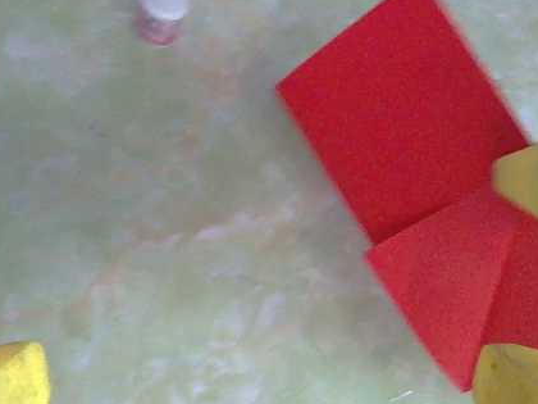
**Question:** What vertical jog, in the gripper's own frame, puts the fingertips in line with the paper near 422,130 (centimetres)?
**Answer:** Down: 2.9cm.

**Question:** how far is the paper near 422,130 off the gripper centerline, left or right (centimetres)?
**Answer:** Right: 8.0cm.

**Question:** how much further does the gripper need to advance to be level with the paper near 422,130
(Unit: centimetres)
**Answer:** 16.6cm.

